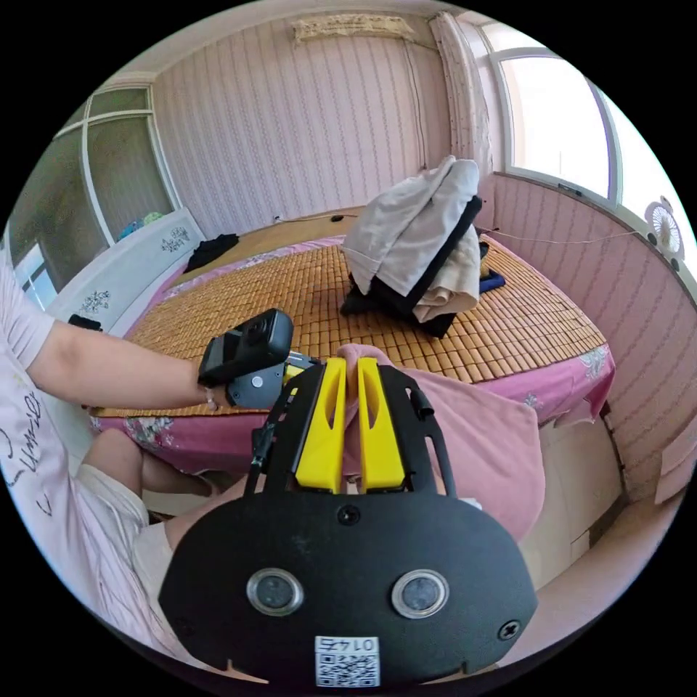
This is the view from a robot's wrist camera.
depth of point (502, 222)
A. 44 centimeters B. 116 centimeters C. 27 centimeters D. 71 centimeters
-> B. 116 centimeters
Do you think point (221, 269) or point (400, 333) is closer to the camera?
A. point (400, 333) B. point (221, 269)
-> A. point (400, 333)
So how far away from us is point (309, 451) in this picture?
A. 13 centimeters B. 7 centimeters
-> B. 7 centimeters
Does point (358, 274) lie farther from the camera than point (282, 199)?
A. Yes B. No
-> B. No
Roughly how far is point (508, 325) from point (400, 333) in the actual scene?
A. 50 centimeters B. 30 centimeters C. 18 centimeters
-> B. 30 centimeters
